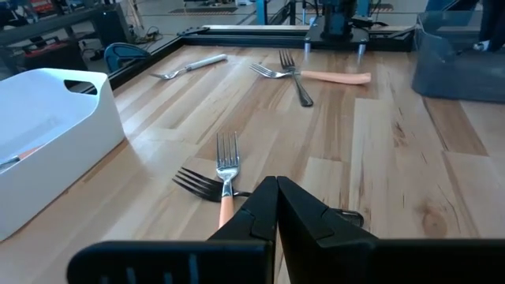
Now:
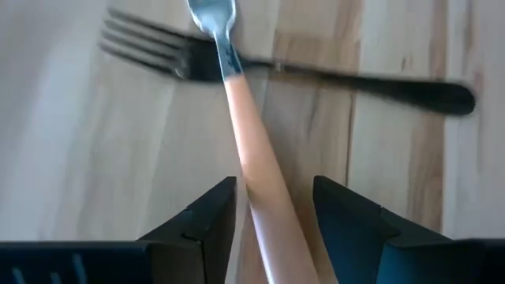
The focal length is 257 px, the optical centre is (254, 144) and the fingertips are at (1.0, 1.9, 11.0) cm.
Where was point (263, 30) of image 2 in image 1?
[250, 181]
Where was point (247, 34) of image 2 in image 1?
[241, 182]
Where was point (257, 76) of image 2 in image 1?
[240, 199]
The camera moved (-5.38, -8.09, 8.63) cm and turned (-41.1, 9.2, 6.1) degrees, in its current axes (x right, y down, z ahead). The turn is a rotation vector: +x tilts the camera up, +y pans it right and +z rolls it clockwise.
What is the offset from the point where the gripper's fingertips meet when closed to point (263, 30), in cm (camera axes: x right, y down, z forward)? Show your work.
Match in image 1: (250, 181)
Lens distortion: small
With the camera's turn undone = (250, 181) rotated by (41.1, -9.2, -6.1) degrees = (195, -21)
Disparity in x = 195 - 263 = -68 px
Pixels from centre = 195 - 254 = -59 px
Depth = (focal length * move right - pixels from centre * move ahead) / disparity = (257 * (-5.38) - (-59) * 8.63) / (-68) = (-1382.66 - (-509.17)) / (-68) = -873.49 / (-68) = 12.8 cm
Right of the camera = (x - centre x) * depth / focal length = (263 - 254) * 12.8 / 257 = 0.4 cm
Down from the camera = (y - centre y) * depth / focal length = (30 - 144) * 12.8 / 257 = -5.7 cm
Offset = (right, down, depth) - fingertips = (0.4, -5.7, 12.8) - (1.0, 1.9, 11.0) = (-0.6, -7.6, 1.8) cm
Between the fingers? no
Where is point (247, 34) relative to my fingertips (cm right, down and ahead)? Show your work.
Match in image 1: (241, 182)
Lens distortion: small
With the camera's turn undone = (241, 182) rotated by (41.1, -9.2, -6.1) degrees = (184, -18)
Disparity in x = 184 - 247 = -63 px
Pixels from centre = 184 - 254 = -70 px
Depth = (focal length * move right - pixels from centre * move ahead) / disparity = (257 * (-5.38) - (-70) * 8.63) / (-63) = (-1382.66 - (-604.1)) / (-63) = -778.56 / (-63) = 12.4 cm
Right of the camera = (x - centre x) * depth / focal length = (247 - 254) * 12.4 / 257 = -0.3 cm
Down from the camera = (y - centre y) * depth / focal length = (34 - 144) * 12.4 / 257 = -5.3 cm
Offset = (right, down, depth) - fingertips = (-0.3, -5.3, 12.4) - (1.0, 1.9, 11.0) = (-1.3, -7.2, 1.4) cm
Between the fingers? no
